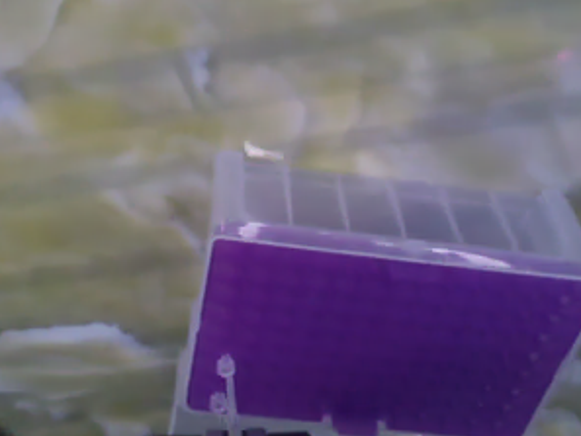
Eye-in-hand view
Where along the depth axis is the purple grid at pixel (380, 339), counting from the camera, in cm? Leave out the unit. 28.4
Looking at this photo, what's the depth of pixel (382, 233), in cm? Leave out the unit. 28.1
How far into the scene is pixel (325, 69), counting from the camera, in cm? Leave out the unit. 27.1
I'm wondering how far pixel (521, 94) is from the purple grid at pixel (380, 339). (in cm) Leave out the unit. 8.9
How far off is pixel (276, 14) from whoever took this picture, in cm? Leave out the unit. 25.9
